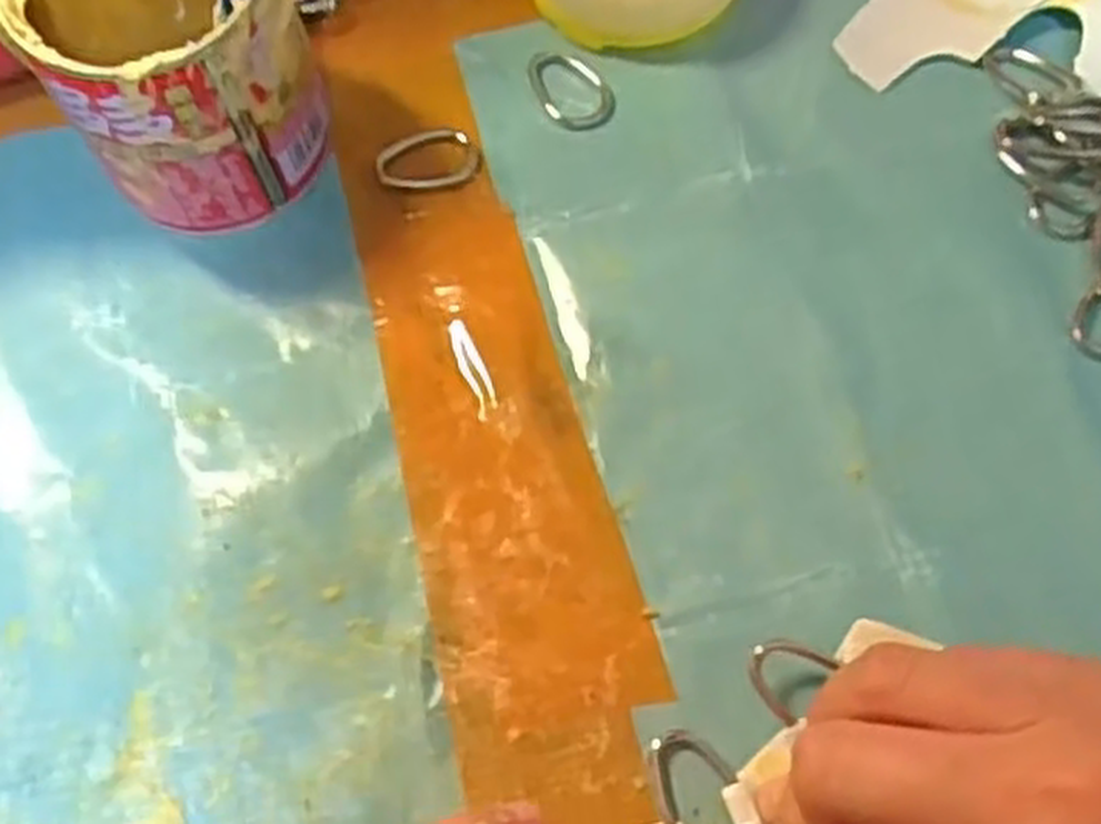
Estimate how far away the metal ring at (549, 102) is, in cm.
33.4
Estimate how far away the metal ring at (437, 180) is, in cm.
32.3
